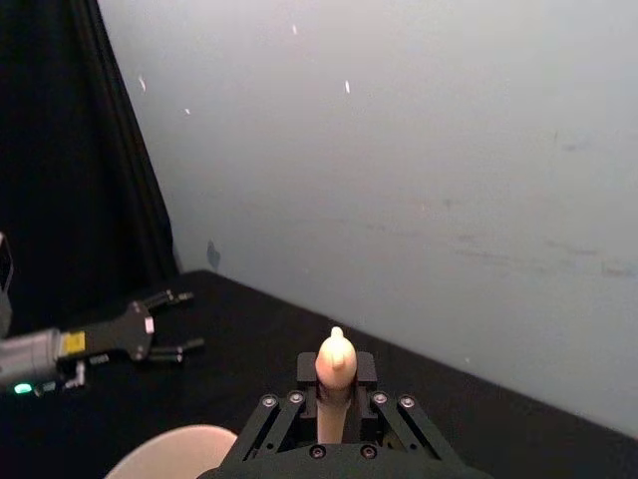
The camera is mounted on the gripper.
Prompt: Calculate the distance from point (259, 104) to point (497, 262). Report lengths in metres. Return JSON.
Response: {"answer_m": 0.423}

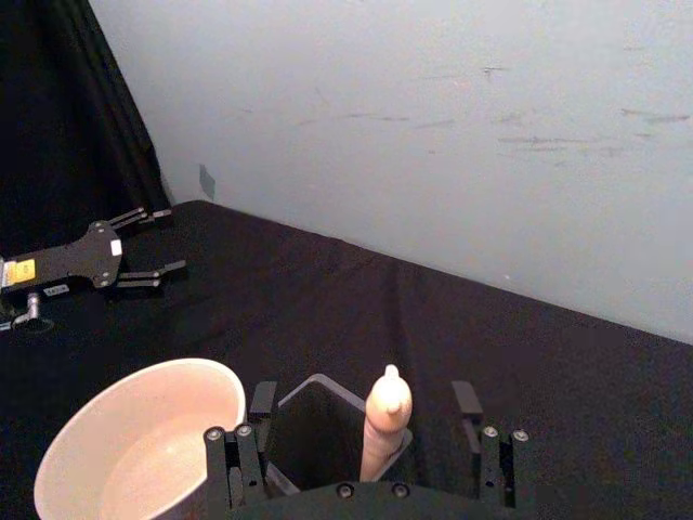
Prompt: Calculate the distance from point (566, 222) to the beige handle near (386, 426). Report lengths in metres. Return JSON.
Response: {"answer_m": 0.296}

